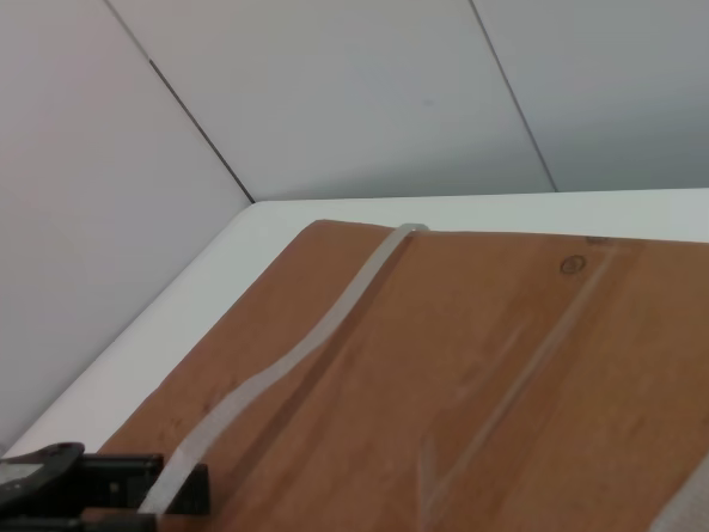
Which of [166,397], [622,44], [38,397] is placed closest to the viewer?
[166,397]

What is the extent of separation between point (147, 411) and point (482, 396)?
0.20 metres

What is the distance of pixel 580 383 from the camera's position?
0.25 metres

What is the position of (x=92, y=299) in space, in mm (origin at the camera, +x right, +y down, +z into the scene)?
(-298, 38, 827)

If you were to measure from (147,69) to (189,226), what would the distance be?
7.47 inches

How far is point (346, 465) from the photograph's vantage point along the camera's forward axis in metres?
0.28

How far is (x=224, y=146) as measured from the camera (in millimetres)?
893

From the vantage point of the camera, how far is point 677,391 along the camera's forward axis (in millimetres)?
230

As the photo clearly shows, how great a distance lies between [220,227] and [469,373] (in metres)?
0.68

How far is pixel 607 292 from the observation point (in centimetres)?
27.7

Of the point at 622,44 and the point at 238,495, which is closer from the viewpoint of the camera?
the point at 238,495

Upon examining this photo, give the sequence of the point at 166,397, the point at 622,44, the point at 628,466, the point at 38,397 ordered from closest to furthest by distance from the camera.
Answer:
1. the point at 628,466
2. the point at 166,397
3. the point at 622,44
4. the point at 38,397

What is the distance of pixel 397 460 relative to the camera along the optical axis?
0.888 feet

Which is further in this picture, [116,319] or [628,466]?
[116,319]

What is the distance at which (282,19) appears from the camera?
685 mm

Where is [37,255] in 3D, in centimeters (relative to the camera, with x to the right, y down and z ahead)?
(-34.1, -1.2, 78.6)

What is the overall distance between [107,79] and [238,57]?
0.17m

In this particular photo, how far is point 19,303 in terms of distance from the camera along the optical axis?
0.78 metres

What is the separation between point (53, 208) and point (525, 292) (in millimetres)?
634

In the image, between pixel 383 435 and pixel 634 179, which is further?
pixel 634 179

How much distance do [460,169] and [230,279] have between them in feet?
0.90

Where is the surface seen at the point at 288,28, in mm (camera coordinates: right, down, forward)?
(-62, -225, 688)

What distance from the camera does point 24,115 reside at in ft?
2.50
